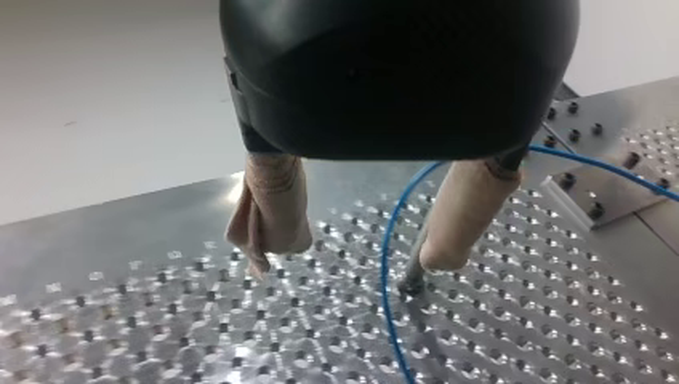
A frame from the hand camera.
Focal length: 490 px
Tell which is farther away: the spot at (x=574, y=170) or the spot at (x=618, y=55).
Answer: spot at (x=618, y=55)
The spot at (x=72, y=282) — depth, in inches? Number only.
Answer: 9.9
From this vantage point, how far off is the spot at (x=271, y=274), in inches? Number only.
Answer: 10.9
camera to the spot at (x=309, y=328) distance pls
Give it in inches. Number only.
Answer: 10.2
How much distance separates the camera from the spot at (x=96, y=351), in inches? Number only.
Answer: 9.1
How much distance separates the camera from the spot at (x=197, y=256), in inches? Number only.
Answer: 10.8
